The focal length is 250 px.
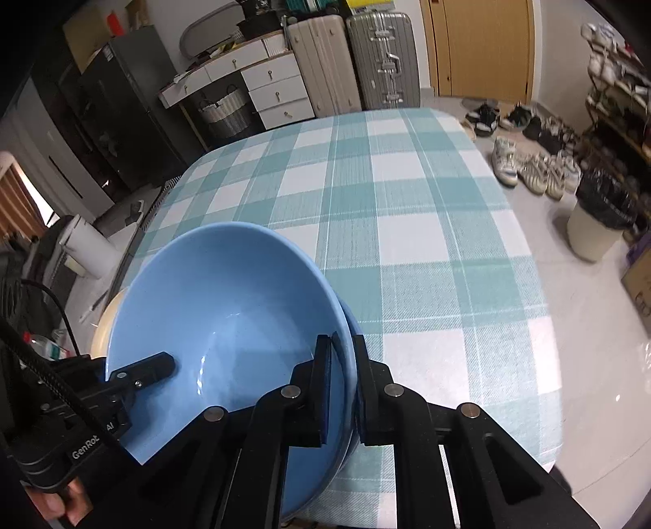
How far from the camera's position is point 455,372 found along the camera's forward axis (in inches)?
7.56

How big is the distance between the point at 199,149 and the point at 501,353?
2.213m

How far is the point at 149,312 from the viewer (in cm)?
14.4

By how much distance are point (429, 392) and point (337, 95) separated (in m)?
1.533

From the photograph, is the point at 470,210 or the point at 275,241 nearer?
the point at 275,241

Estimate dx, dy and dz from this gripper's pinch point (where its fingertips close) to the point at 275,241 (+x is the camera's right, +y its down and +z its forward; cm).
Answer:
(-3.4, -5.8, 0.0)

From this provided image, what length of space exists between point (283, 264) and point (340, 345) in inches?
2.59

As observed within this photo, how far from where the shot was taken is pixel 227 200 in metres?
0.403

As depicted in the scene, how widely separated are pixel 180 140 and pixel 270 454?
2107mm

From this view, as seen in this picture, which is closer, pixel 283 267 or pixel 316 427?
pixel 316 427

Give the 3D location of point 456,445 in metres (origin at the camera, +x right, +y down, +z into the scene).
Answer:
(0.036, 0.050, 0.058)

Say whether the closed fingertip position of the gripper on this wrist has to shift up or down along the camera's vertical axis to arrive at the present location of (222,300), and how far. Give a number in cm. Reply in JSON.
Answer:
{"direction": "up", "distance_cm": 2.2}

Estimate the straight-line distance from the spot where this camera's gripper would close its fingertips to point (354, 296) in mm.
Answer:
126

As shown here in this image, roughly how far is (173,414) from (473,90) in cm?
231.7

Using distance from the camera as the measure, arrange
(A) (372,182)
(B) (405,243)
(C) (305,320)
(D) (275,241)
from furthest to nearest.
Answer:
(A) (372,182) → (B) (405,243) → (C) (305,320) → (D) (275,241)

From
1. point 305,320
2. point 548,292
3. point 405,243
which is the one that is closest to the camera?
point 305,320

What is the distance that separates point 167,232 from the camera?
40.9 cm

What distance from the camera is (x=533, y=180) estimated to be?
75.4 cm

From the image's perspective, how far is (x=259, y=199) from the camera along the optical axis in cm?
37.6

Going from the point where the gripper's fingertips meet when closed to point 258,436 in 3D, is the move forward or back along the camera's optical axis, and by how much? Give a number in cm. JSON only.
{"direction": "back", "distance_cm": 7.3}

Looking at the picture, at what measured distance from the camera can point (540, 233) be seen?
70.1 cm

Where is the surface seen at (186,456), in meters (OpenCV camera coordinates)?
(-0.043, 0.050, 0.049)

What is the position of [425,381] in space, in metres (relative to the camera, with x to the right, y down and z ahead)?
(0.077, 0.085, 0.195)

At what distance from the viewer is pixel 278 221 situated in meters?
0.335

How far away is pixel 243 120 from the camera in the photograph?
1.348m

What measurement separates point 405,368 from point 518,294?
0.468ft

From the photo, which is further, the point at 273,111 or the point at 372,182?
the point at 273,111
